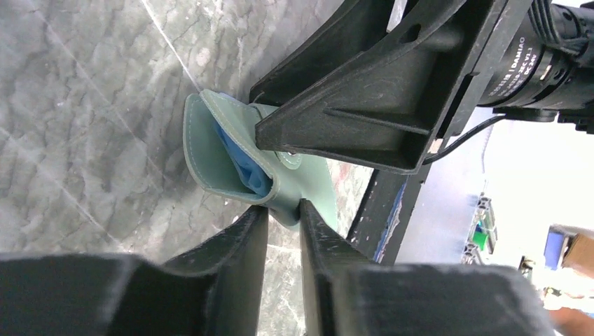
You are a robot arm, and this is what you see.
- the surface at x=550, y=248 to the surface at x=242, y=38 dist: 248.1 cm
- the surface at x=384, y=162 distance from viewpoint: 14.9 cm
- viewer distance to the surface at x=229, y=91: 17.2 cm
